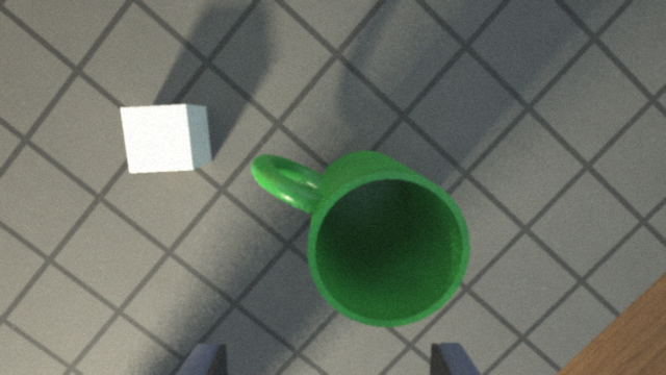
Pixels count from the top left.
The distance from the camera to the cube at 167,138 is 8.2 inches.
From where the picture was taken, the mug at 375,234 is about 10.0 inches away.
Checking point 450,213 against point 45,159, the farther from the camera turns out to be point 45,159.
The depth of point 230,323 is 10.5 inches.
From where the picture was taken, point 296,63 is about 9.4 inches away.
